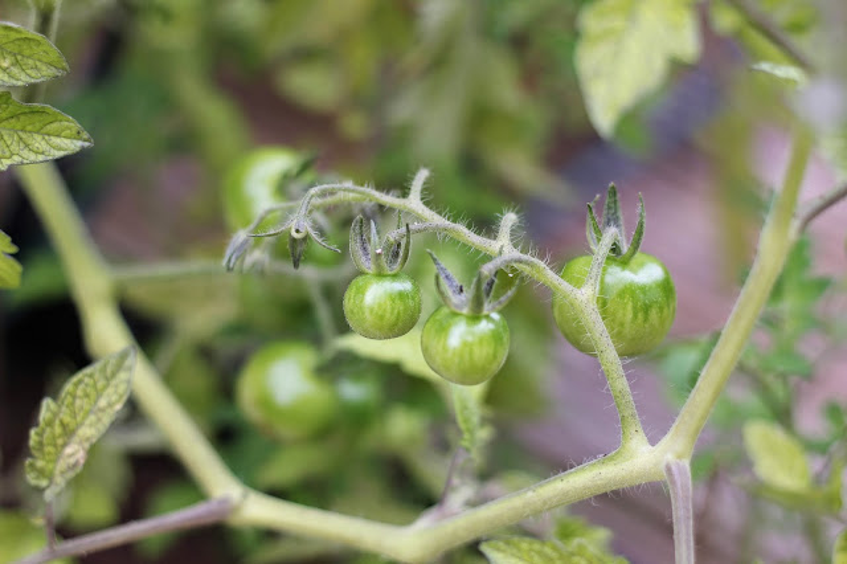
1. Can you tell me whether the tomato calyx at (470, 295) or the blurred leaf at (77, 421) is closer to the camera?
The tomato calyx, by the look of it.
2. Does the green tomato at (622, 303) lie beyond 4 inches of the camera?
yes
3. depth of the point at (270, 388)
Its depth is about 11.0 inches.
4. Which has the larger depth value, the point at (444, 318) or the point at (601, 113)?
My answer is the point at (601, 113).
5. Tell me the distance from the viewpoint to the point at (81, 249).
The point at (81, 249) sits about 11.6 inches away.
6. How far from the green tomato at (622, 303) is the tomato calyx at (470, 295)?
Just about 1.1 inches.
